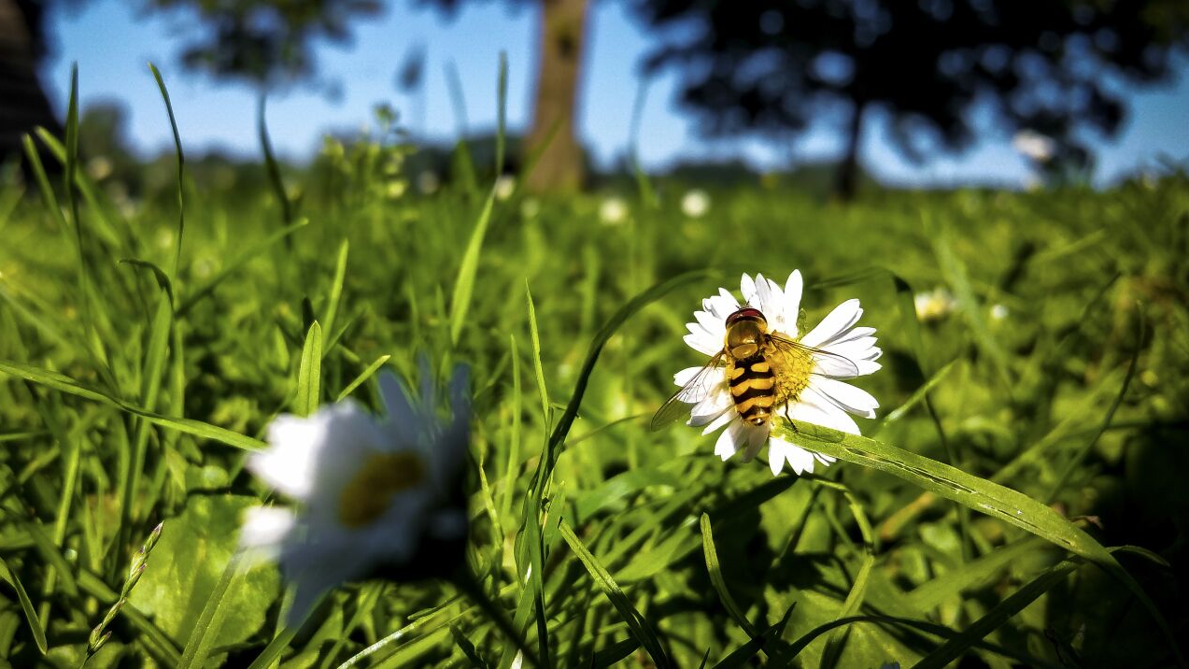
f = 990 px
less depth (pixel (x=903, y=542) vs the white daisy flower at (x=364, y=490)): the white daisy flower at (x=364, y=490)
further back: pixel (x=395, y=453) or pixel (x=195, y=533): pixel (x=195, y=533)
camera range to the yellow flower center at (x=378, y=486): 7 centimetres
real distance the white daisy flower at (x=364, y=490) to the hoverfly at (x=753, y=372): 4 centimetres
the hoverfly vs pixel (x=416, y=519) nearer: pixel (x=416, y=519)
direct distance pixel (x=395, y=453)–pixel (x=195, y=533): 6 centimetres
